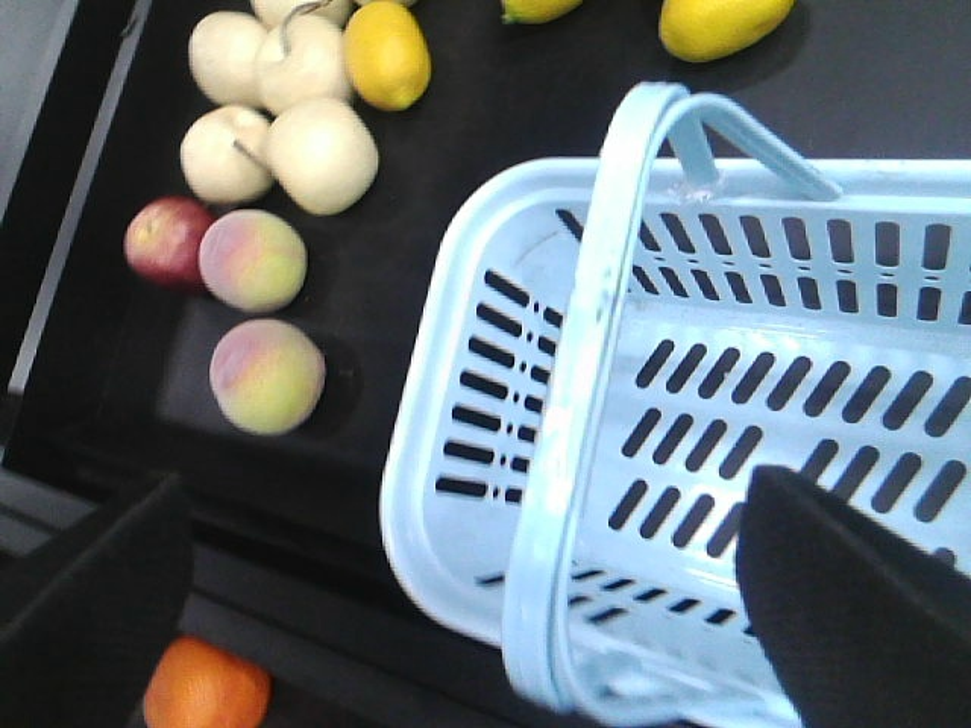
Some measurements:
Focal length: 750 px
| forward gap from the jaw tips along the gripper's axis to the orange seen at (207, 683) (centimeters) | 25.0 |
